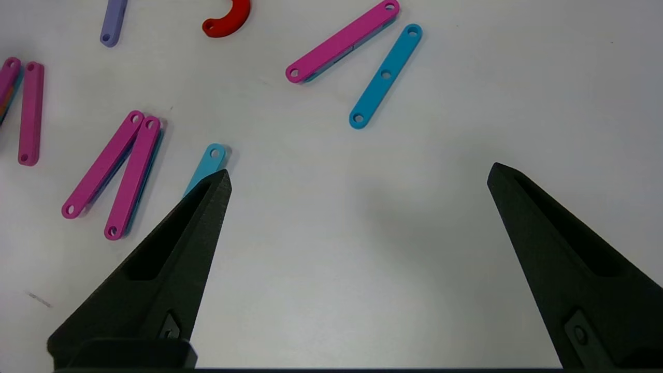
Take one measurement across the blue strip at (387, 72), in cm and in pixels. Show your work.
Real size: about 12.0 cm
Edges: (353, 127), (418, 25)
Size in pixels = sqrt((418 - 353)^2 + (127 - 25)^2) = 121 px
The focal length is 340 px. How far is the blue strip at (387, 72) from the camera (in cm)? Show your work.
Distance = focal length * real size / size in pixels = 340 * 12.0 / 121 = 33.7 cm
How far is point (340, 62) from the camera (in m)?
0.34
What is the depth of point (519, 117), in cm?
29.6
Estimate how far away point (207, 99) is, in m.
0.35
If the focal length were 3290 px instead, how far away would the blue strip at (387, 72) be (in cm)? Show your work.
Distance = focal length * real size / size in pixels = 3290 * 12.0 / 121 = 326.3 cm
